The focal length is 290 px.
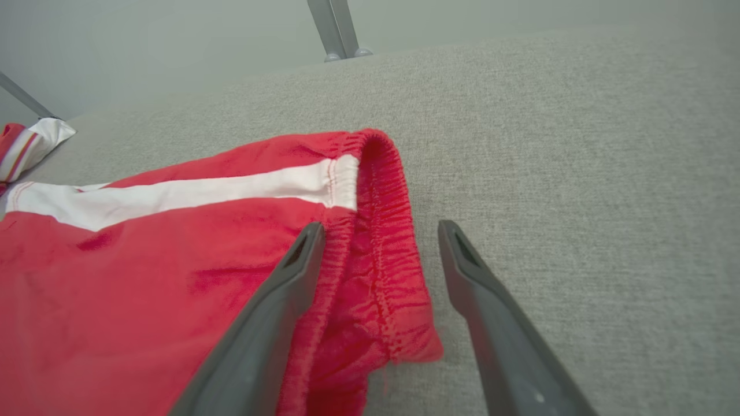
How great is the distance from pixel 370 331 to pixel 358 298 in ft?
0.040

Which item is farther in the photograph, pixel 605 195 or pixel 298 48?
pixel 298 48

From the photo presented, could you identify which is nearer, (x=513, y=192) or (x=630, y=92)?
(x=513, y=192)

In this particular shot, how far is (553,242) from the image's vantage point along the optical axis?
0.409 feet

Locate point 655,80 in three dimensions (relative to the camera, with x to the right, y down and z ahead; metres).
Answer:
(0.179, -0.080, 0.170)

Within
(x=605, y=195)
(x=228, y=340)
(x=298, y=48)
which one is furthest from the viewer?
(x=298, y=48)

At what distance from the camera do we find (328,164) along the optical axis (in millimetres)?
125

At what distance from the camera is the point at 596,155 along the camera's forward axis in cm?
14.5

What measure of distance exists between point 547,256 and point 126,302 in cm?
20.2

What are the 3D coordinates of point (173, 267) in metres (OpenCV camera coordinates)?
(-0.097, 0.030, 0.139)

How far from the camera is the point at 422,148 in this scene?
17.6 cm

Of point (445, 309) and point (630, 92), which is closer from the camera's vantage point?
point (445, 309)

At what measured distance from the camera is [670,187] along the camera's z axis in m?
0.127

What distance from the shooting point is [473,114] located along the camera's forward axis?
0.186 meters

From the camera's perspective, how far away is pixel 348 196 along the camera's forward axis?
0.112 metres

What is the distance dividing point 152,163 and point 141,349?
18.1cm

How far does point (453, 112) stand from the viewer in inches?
7.50

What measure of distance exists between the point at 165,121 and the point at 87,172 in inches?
3.45

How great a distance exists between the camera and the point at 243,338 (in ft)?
0.213

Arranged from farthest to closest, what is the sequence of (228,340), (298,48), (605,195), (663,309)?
1. (298,48)
2. (605,195)
3. (663,309)
4. (228,340)

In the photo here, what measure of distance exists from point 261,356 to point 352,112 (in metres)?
0.186

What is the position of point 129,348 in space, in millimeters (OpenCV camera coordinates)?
(-110, 65, 127)

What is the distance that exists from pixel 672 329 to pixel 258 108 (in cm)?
29.7
